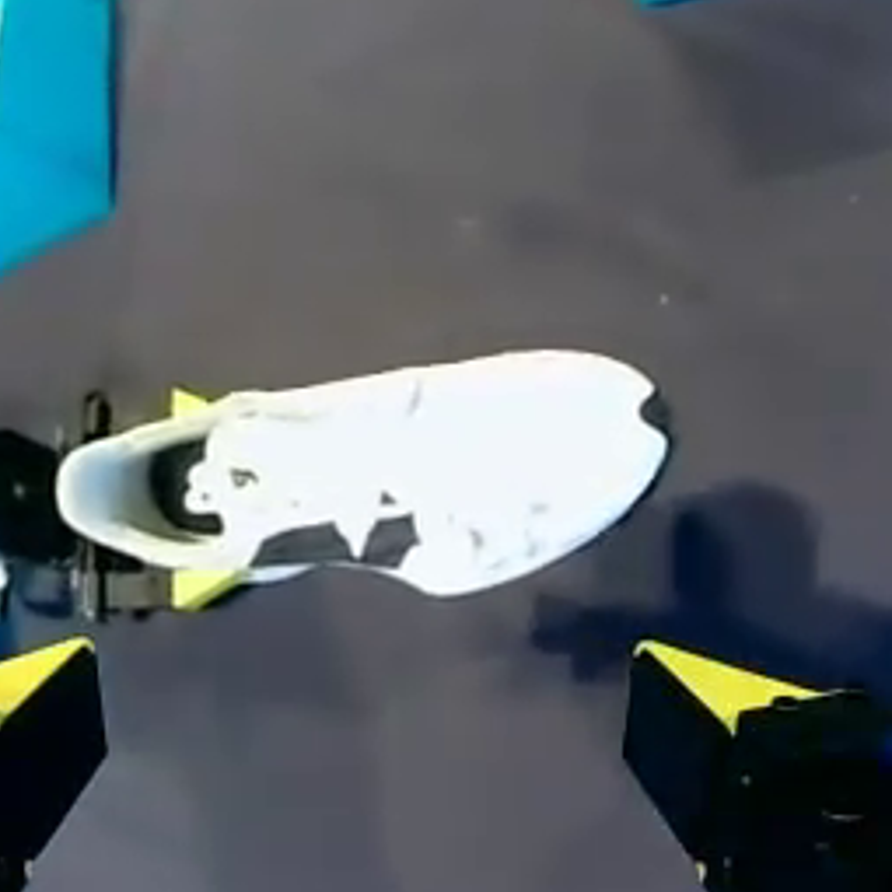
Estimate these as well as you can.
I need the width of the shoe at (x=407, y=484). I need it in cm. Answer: About 9.3 cm
